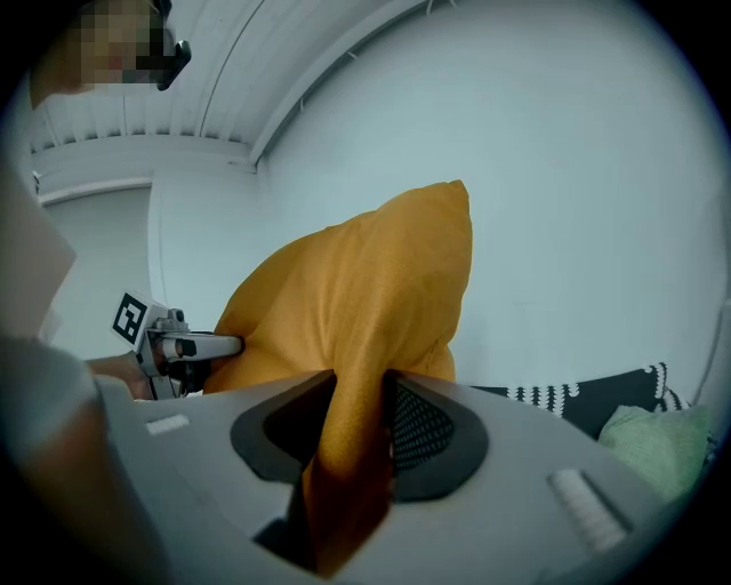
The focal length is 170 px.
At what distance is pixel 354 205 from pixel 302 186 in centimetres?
52.6

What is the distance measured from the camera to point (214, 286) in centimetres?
109.5

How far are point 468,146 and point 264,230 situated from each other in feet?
5.202

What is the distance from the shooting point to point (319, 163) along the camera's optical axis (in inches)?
38.43

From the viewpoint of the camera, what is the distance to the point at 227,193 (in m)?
1.203

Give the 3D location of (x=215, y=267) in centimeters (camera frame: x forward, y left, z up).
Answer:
(111.1, 113.1, 16.3)

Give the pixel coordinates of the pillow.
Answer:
(347,451)

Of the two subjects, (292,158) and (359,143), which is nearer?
(359,143)

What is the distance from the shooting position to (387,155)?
2.323ft

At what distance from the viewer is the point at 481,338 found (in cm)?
61.5

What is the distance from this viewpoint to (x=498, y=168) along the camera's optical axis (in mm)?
452

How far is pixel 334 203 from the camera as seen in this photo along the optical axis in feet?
3.158

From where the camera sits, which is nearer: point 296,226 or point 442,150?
point 442,150

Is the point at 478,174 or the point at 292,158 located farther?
the point at 292,158

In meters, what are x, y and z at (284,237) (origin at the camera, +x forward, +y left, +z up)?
(1.304, 0.612, 0.418)

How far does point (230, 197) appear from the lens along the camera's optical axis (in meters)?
1.217

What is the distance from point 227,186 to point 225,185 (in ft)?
0.083

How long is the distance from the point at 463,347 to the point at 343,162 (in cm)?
114.2
